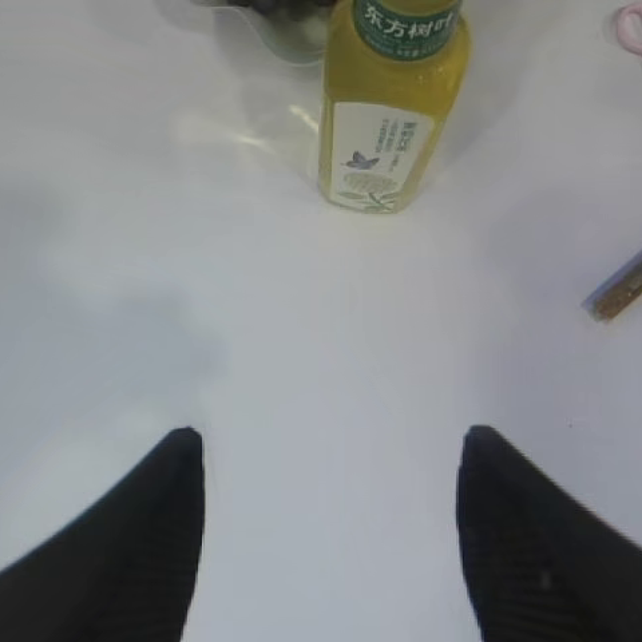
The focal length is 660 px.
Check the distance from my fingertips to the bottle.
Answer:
18.1 cm.
